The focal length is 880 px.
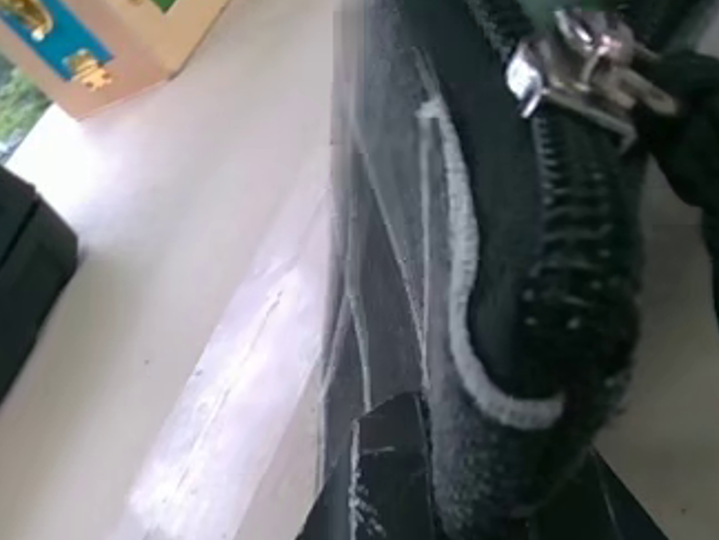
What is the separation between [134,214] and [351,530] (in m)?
0.316

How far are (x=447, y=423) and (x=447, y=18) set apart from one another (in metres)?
0.037

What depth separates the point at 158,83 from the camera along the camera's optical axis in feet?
1.499

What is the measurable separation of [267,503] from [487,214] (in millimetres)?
142

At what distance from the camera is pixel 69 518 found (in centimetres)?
24.1

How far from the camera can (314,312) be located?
23.3 centimetres

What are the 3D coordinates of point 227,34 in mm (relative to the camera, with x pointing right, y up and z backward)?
(-63, 112, -440)

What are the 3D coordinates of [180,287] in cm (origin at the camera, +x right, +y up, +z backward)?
(-5.9, -0.7, -29.4)

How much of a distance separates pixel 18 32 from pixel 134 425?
28.6 cm

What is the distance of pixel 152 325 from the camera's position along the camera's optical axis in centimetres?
28.9

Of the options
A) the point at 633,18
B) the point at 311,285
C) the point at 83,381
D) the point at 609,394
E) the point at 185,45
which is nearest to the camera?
the point at 609,394

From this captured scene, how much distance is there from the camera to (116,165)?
1.367 feet

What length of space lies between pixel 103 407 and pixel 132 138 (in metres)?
0.188

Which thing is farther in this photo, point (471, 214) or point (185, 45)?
point (185, 45)

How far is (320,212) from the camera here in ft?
0.878

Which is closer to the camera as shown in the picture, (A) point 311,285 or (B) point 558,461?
(B) point 558,461

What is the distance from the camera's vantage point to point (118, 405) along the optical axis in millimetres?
267

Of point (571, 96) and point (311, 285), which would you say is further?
point (311, 285)

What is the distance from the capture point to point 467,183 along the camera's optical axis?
0.224 ft

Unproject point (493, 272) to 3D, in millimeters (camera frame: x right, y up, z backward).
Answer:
(9, 0, -62)

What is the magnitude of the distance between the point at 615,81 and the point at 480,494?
0.113 feet

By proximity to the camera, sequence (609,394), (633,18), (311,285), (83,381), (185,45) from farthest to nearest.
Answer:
(185,45) → (83,381) → (311,285) → (633,18) → (609,394)

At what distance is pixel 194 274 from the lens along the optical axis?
294 mm
